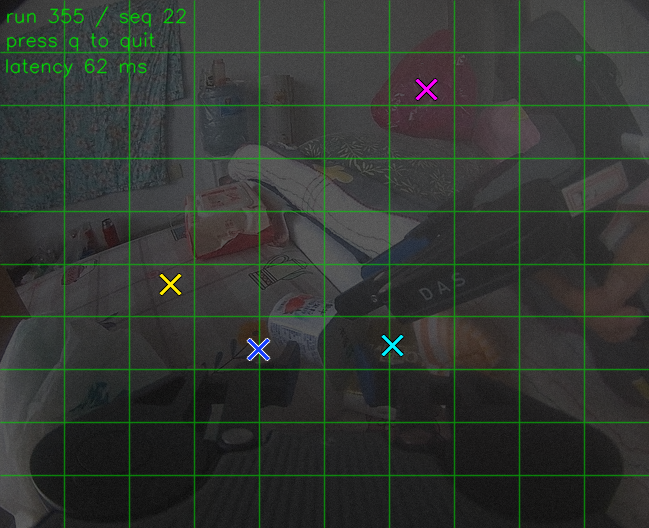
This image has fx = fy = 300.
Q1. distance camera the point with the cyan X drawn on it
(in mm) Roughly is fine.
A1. 223 millimeters.

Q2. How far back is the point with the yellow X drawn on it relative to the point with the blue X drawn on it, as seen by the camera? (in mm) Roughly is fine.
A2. 94 millimeters.

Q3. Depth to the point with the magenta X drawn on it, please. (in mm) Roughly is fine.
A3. 538 millimeters.

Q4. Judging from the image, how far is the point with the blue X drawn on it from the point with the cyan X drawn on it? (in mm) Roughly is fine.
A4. 126 millimeters.

